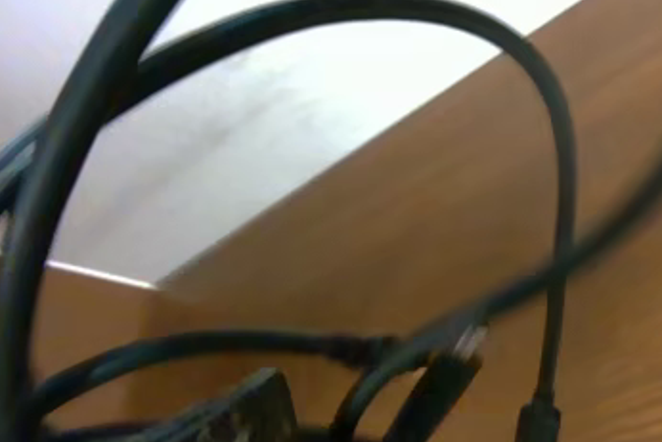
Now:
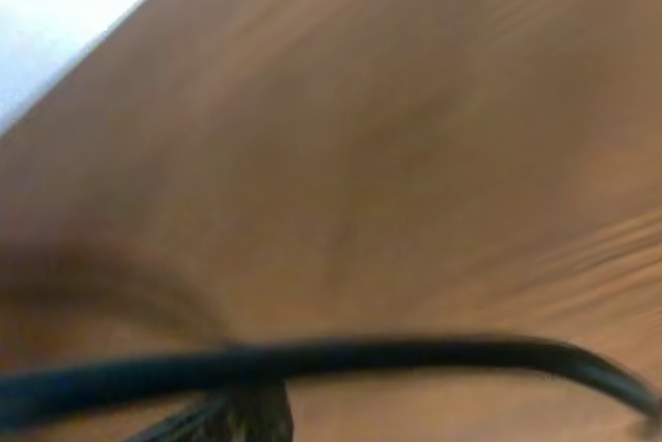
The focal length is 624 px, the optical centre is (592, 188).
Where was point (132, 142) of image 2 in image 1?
[362, 234]
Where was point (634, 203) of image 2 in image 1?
out of view
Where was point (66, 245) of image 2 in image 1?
[284, 317]
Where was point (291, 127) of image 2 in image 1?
[508, 231]
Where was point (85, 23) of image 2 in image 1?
[346, 138]
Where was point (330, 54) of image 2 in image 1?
[552, 174]
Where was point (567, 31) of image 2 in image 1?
out of view
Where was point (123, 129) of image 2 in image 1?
[355, 223]
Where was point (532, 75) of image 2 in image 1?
out of view
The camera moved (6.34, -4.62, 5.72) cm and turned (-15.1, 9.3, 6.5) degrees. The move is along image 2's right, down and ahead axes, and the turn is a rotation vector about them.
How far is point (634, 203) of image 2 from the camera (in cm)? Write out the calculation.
Same point in image 1: out of view, so can't triangulate
Depth by eye ≈ 34.2 cm
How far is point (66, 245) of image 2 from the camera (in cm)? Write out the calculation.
Same point in image 1: (284, 317)
Lens distortion: too large to triangulate
Depth by eye ≈ 61.1 cm
